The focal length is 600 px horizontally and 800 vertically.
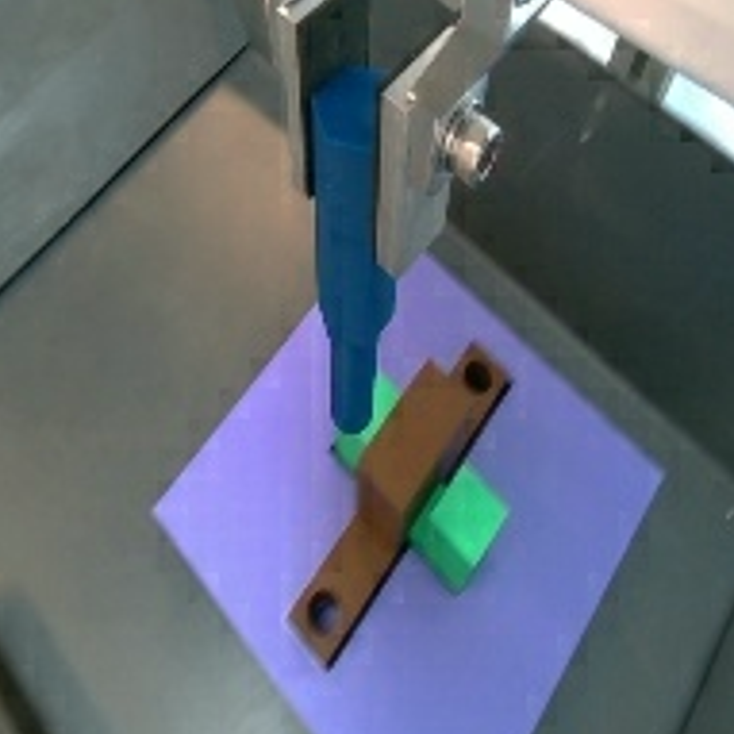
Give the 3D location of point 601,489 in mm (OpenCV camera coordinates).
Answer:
(145, 57, 385)

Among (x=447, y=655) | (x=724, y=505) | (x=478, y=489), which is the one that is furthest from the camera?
(x=724, y=505)

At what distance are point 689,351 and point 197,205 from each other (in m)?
0.395

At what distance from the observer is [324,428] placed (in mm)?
396

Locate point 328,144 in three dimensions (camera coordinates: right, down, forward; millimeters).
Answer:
(-8, -37, 129)

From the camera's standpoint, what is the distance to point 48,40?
0.483m

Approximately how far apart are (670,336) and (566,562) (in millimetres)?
151

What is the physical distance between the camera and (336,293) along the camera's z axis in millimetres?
156

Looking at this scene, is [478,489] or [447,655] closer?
[478,489]

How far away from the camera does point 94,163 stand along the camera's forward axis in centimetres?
51.1

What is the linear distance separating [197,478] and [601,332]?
0.305m

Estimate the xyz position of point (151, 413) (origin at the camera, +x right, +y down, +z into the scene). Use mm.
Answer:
(-166, 27, 454)

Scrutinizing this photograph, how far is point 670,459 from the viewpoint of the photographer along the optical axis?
1.473ft

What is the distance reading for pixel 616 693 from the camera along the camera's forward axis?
398 mm

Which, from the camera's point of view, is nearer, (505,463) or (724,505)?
(505,463)

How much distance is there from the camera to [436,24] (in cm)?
43.1

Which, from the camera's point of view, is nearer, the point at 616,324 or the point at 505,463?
the point at 505,463

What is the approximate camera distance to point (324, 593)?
0.358 metres

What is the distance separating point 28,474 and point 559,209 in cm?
42.0

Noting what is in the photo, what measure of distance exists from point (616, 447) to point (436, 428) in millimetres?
149

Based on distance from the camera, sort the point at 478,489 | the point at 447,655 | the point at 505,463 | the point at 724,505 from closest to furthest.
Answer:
the point at 478,489 → the point at 447,655 → the point at 505,463 → the point at 724,505

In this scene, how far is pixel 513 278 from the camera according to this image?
0.494 meters

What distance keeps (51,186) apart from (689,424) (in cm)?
52.8
